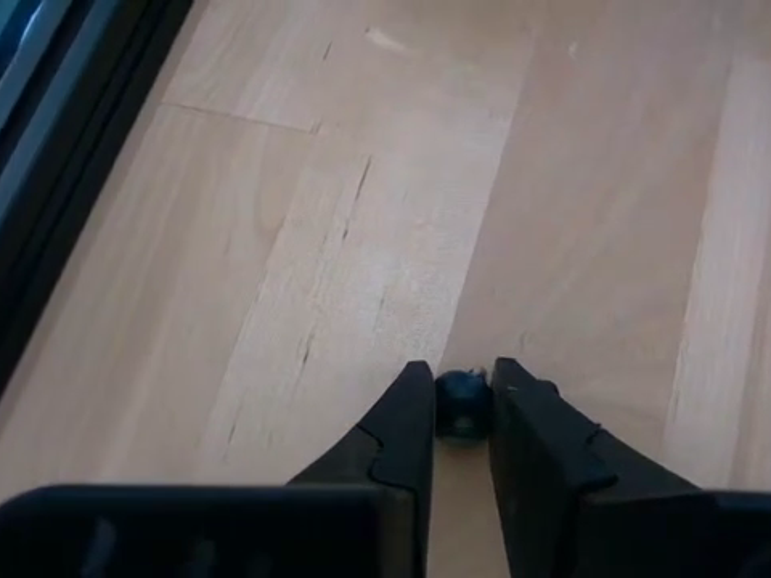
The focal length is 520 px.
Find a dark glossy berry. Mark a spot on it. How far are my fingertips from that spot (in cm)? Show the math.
Where the fingertips would meet: pixel (462, 385), depth ≈ 11.0 cm
Dark glossy berry: pixel (465, 392), depth ≈ 10.2 cm
Forward = object depth − fingertip depth = 10.2 − 11.0 = -0.8 cm
Right of the fingertips ≈ 0.0 cm
Down from the fingertips ≈ 0.0 cm
Total distance = √(forward² + right² + down²) = √((-0.8)² + 0.0² + 0.0²) = 0.8 cm
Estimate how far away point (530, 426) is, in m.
0.074
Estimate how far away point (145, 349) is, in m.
0.119
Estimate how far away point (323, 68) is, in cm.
13.4
